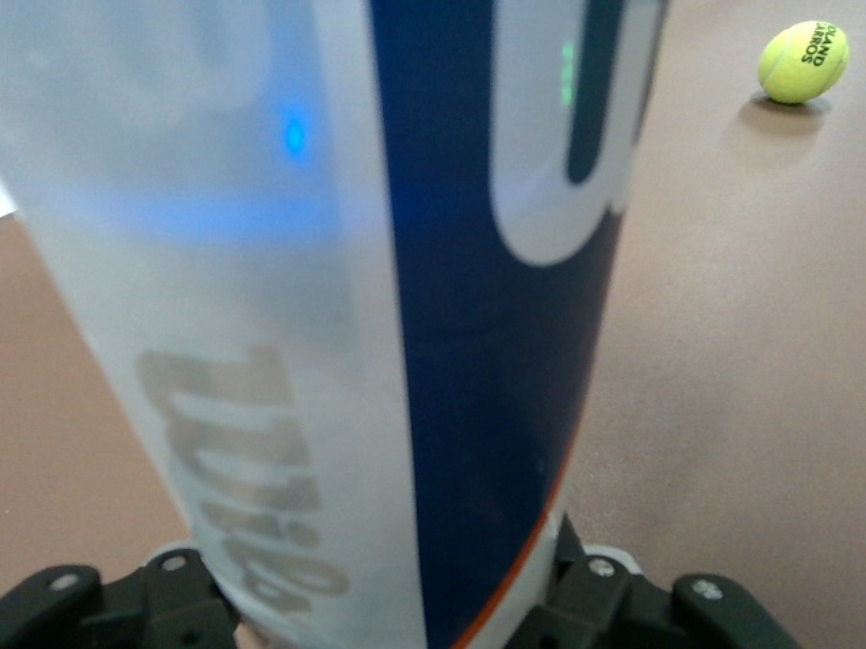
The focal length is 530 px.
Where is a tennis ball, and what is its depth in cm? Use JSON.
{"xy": [804, 60], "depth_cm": 47.6}
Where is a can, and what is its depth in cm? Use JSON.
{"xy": [322, 223], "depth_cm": 6.0}
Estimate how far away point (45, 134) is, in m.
0.056
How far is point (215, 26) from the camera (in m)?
0.051
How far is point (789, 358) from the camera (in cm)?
26.4
